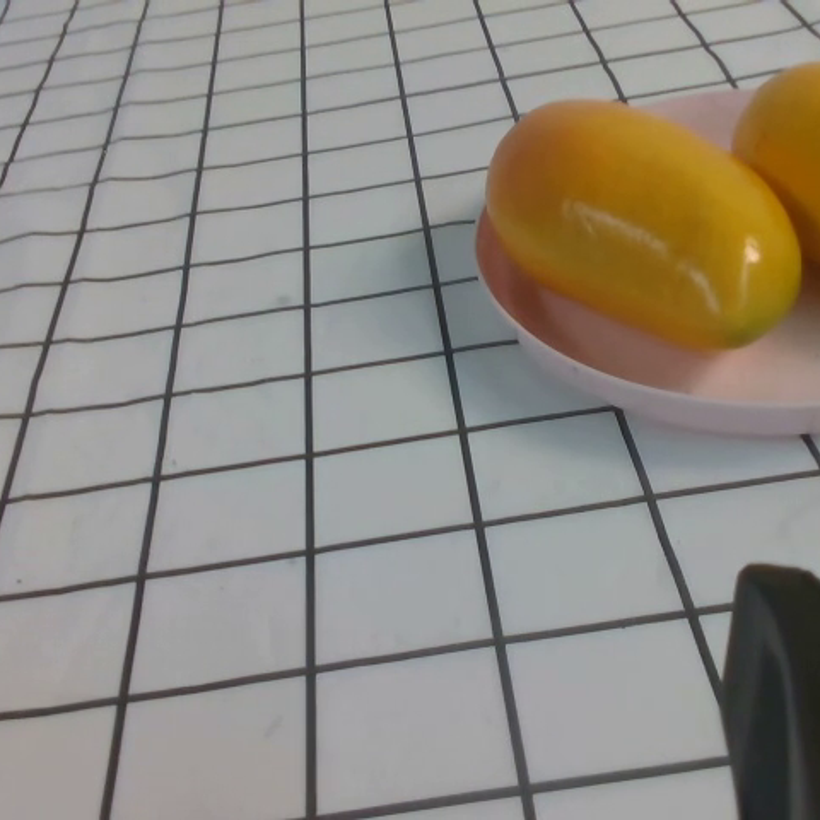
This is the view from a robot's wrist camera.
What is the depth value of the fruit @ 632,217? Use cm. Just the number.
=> 29.5
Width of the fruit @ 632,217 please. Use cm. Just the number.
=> 5.9
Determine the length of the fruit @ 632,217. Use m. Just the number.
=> 0.103
